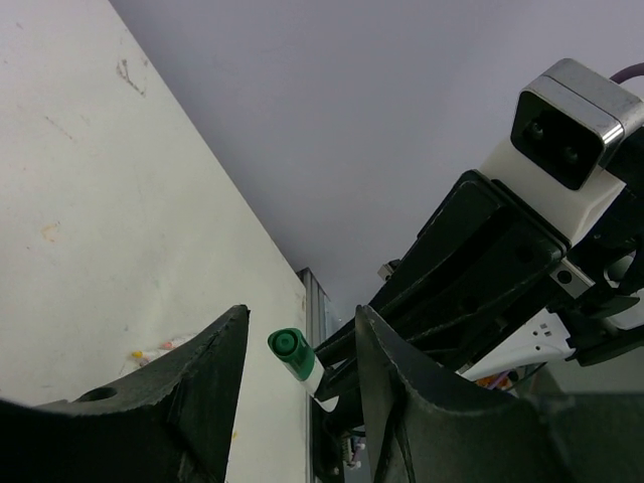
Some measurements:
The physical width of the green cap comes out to 11 mm.
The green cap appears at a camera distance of 142 mm.
